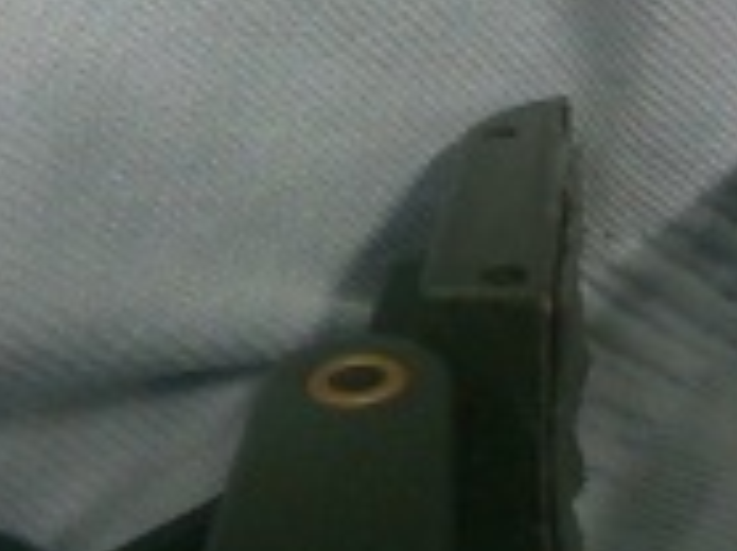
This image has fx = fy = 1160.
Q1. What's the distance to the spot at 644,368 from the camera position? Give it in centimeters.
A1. roughly 11.4 centimeters

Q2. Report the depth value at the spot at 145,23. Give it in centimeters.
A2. roughly 11.0 centimeters

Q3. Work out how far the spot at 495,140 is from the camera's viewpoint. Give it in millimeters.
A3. roughly 102 millimeters

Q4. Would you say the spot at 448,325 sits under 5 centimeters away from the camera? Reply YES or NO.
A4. NO

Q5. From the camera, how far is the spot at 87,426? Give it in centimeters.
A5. roughly 11.2 centimeters

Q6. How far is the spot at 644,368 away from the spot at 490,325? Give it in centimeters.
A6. roughly 4.3 centimeters

